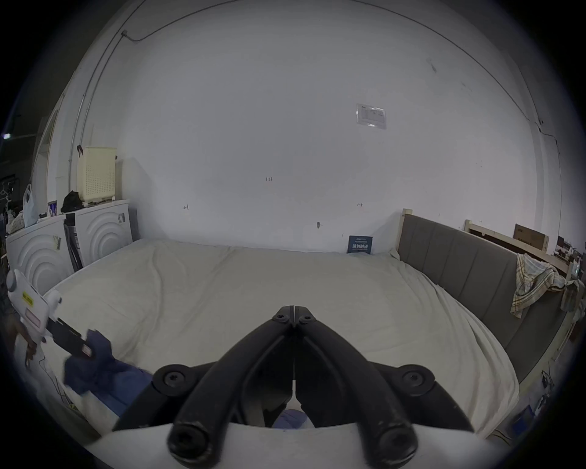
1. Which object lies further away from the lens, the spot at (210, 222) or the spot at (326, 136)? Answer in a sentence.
Of the spot at (210, 222) and the spot at (326, 136), the one sitting further away is the spot at (210, 222).
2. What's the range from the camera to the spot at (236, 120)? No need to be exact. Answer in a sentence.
From where the picture was taken, the spot at (236, 120) is about 39 inches away.
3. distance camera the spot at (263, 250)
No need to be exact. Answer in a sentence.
From the lens, the spot at (263, 250) is about 43 inches away.
